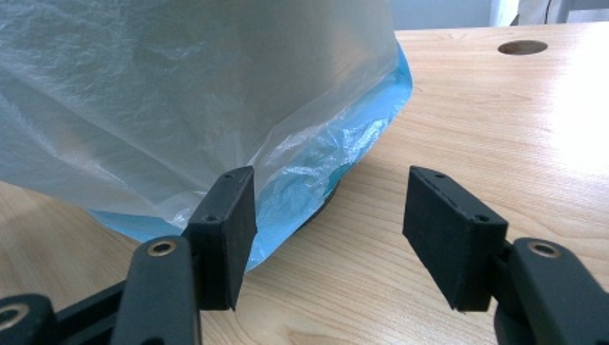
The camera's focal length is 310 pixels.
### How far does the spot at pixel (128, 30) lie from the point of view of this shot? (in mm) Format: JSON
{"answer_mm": 102}

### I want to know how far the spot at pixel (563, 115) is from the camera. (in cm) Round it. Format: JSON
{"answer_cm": 25}

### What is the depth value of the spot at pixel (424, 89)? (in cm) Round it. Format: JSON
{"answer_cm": 34}

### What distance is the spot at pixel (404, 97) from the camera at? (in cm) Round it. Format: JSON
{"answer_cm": 18}

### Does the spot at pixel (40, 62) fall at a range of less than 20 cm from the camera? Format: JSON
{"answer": true}

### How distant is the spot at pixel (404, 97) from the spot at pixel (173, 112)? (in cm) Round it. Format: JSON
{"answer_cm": 13}

